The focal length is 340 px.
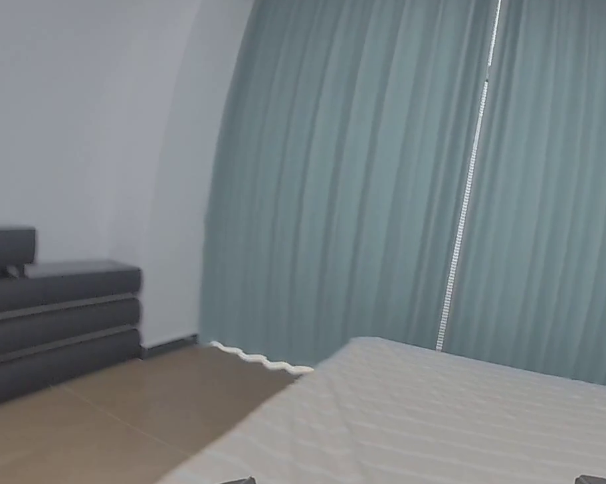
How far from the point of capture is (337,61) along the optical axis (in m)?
2.069

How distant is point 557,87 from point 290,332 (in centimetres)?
211.3

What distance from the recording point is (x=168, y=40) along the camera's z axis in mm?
2065

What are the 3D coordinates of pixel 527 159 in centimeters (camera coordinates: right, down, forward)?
(112.5, -48.9, 156.1)

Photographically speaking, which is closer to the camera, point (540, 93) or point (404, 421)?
point (404, 421)

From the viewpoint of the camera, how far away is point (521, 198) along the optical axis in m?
1.568

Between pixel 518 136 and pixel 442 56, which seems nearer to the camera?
pixel 518 136

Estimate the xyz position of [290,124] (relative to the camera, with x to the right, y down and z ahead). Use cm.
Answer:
(-10.0, -71.9, 217.7)

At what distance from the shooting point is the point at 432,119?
1.800 meters

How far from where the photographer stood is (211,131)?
7.584ft

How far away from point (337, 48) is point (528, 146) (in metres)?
1.278

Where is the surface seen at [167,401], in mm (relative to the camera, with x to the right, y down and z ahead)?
(-727, 763, 1662)

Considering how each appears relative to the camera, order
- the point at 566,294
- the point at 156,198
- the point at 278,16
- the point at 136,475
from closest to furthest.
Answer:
the point at 136,475
the point at 566,294
the point at 156,198
the point at 278,16

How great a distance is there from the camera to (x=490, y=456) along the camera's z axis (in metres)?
0.598

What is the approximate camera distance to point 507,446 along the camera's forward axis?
63.3 centimetres

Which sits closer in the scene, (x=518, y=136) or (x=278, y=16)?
(x=518, y=136)

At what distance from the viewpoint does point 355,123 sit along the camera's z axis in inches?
78.49

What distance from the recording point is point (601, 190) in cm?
137.5

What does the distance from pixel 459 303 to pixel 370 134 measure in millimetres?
1077

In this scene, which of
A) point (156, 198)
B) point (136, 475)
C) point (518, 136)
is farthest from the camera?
point (156, 198)

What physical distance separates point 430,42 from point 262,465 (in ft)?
7.082

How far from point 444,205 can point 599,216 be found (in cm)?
84.8

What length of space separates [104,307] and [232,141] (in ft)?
4.125
